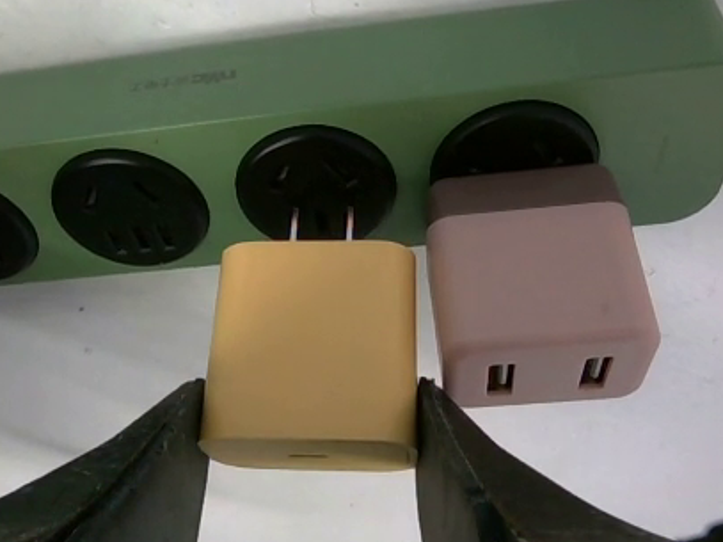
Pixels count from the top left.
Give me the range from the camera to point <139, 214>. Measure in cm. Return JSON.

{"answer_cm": 16.4}

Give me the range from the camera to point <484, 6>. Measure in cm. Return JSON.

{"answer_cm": 16.6}

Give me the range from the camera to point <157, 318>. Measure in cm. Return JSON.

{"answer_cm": 23.3}

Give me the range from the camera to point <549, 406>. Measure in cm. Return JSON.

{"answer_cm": 26.4}

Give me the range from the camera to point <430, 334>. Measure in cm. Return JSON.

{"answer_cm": 23.8}

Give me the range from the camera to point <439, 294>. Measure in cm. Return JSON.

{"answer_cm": 14.0}

